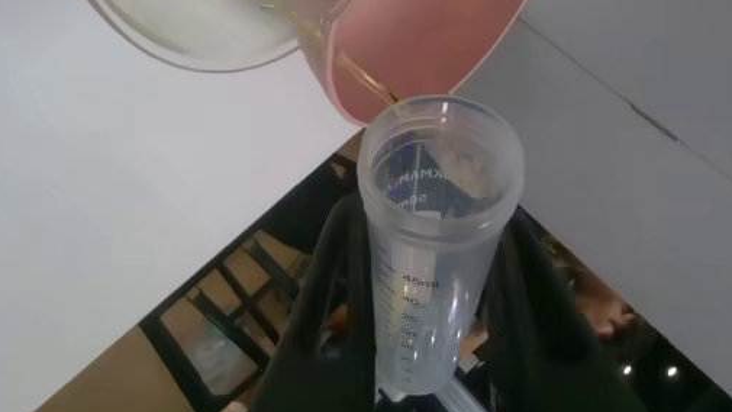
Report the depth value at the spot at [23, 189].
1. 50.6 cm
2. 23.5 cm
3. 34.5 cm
2
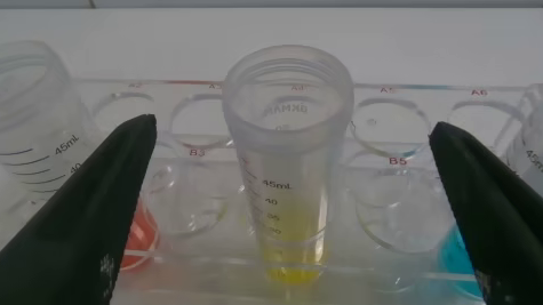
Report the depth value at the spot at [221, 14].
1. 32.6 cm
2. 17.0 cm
1
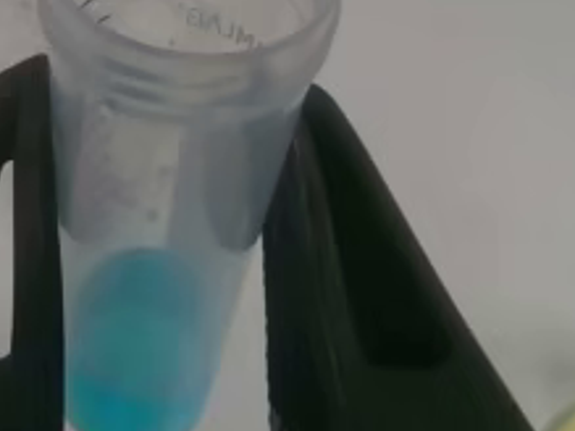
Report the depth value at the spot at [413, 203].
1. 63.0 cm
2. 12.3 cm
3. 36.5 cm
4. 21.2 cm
3
